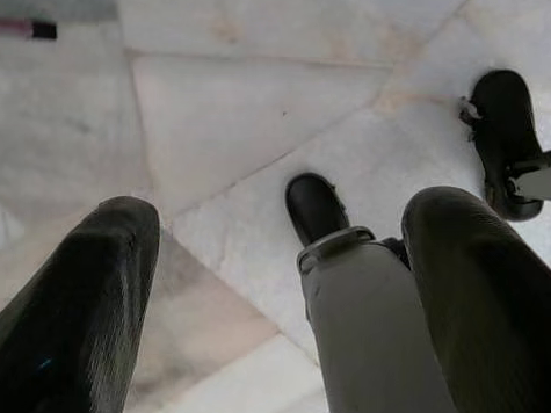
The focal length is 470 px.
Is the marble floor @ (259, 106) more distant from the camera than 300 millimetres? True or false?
true

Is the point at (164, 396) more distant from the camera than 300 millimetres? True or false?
true

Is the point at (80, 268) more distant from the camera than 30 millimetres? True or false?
true

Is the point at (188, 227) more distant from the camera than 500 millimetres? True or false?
true

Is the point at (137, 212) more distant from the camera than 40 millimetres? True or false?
true

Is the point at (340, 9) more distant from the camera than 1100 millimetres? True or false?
false

